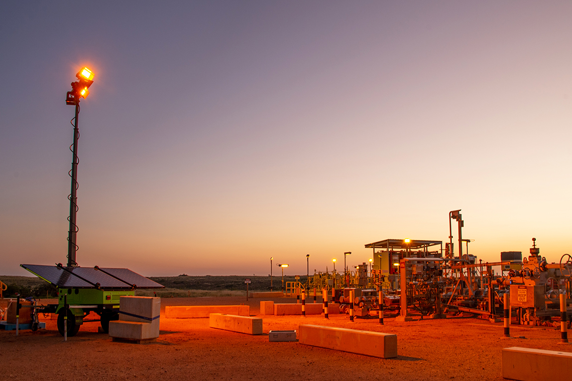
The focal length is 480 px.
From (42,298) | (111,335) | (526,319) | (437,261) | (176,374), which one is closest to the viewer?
(176,374)

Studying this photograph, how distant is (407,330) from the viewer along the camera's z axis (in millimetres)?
17444

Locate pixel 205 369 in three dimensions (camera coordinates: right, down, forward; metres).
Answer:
(-1.63, 3.61, 9.75)

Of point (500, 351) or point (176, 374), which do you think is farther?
point (500, 351)

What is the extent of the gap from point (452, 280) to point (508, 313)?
996 centimetres

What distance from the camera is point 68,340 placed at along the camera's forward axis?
13.9 m

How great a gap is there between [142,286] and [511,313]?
16239 millimetres

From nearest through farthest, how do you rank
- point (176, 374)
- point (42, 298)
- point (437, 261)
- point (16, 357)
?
point (176, 374)
point (16, 357)
point (437, 261)
point (42, 298)

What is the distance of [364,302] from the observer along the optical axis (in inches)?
904

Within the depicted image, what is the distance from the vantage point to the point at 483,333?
1643 centimetres

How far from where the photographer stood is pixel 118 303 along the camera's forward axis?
15.4 metres

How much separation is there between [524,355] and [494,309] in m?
12.9

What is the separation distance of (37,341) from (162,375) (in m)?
6.58

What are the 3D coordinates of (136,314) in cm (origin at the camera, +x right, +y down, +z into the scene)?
(-420, 348, 1359)

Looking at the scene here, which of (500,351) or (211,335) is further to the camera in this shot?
(211,335)

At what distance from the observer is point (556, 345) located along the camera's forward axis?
1293 cm

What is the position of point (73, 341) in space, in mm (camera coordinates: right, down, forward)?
(-5943, 4236, 13545)

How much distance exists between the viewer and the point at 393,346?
10.9 m

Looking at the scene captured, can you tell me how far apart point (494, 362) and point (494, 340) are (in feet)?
13.5

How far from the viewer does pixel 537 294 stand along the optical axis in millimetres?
18327

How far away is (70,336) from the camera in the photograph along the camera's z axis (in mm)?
14622

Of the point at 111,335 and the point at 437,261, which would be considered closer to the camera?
the point at 111,335

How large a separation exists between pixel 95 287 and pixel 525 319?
15.7 metres
